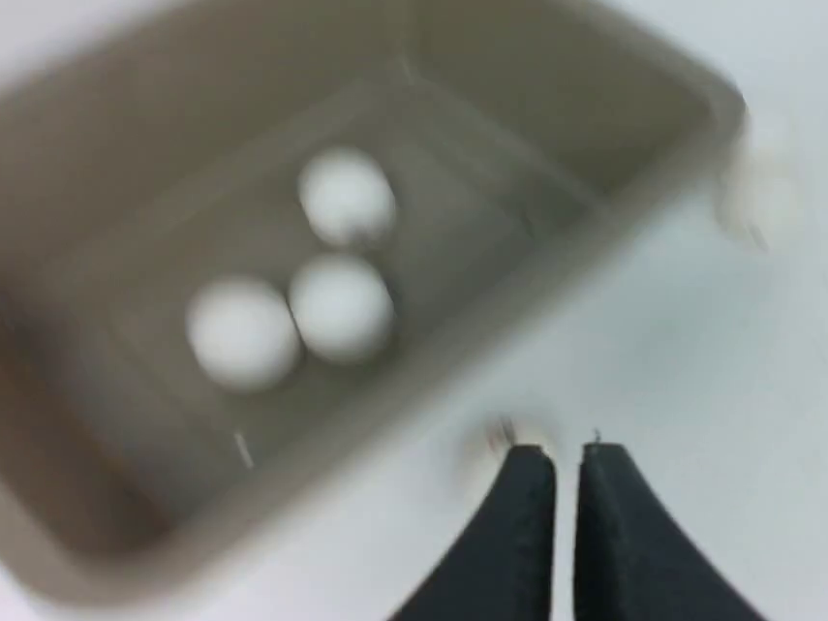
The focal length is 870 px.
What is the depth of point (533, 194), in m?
0.423
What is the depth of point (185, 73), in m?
0.370
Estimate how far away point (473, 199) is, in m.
0.419
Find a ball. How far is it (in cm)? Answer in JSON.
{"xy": [242, 328], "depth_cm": 33.6}
